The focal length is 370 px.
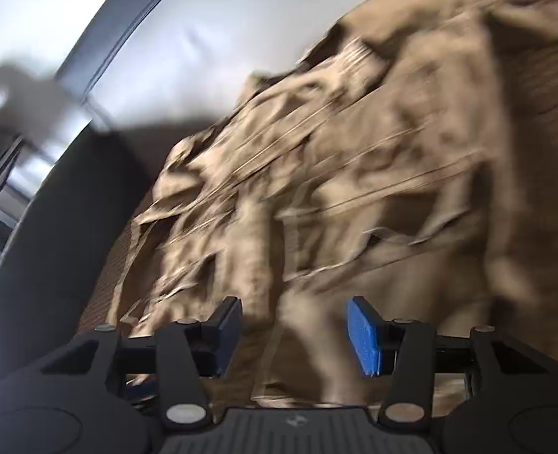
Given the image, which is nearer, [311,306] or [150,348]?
[150,348]

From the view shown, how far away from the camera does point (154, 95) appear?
835 mm

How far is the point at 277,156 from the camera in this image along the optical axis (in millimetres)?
421

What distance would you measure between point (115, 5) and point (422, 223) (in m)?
0.859

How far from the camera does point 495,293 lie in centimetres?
16.6

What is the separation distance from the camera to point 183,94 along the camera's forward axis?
81.8 cm

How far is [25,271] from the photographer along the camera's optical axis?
0.682 meters

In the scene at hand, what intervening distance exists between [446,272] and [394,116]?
0.550 feet

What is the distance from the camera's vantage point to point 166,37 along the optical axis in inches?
28.78

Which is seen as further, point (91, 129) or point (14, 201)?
point (14, 201)

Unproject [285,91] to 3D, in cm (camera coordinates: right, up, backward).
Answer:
(0.8, 17.6, -45.6)

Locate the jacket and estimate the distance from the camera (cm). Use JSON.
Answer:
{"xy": [387, 171], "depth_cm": 27.8}

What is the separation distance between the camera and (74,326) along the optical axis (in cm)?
69.6

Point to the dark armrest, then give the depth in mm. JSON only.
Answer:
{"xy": [53, 231], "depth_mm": 764}

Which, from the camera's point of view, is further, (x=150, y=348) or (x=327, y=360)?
(x=327, y=360)

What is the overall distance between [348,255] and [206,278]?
0.518 ft

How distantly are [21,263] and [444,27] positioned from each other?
88.7 cm

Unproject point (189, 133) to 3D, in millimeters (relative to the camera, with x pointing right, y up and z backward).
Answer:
(-226, 235, -886)

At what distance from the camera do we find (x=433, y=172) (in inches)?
9.57
